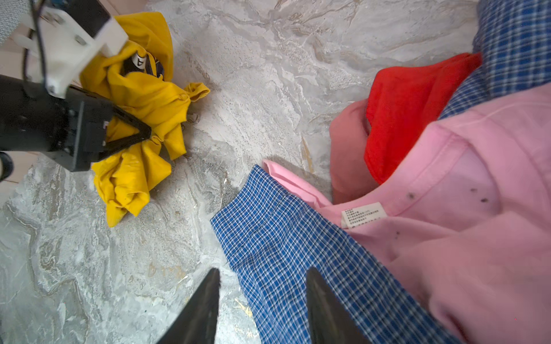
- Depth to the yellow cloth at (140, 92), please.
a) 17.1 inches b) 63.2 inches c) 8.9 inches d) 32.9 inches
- c
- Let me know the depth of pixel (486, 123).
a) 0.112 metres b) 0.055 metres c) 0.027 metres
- a
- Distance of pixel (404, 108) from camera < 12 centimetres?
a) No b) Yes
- a
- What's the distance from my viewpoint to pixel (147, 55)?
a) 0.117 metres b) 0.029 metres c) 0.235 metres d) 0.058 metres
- c
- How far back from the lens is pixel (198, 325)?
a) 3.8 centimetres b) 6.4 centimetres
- b
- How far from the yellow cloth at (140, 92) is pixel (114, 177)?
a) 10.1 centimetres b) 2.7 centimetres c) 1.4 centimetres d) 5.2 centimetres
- a
